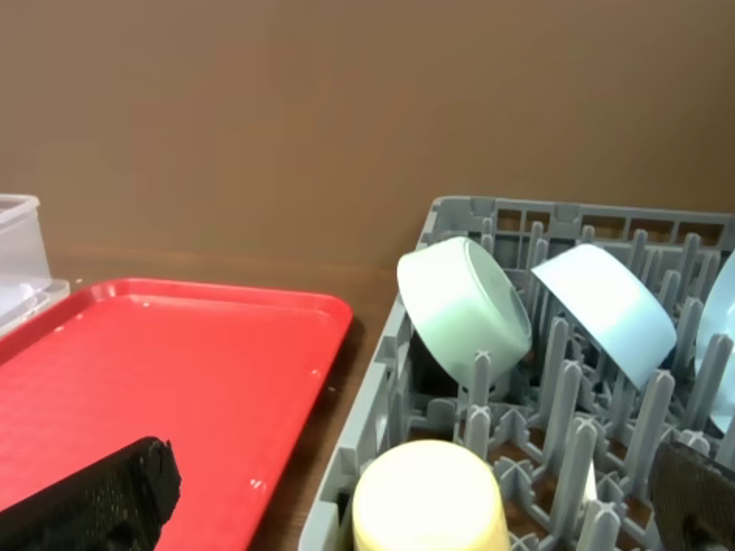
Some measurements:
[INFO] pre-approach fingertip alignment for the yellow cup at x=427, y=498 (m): right by 0.01; down by 0.08
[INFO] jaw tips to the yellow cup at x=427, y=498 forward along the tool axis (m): 0.06
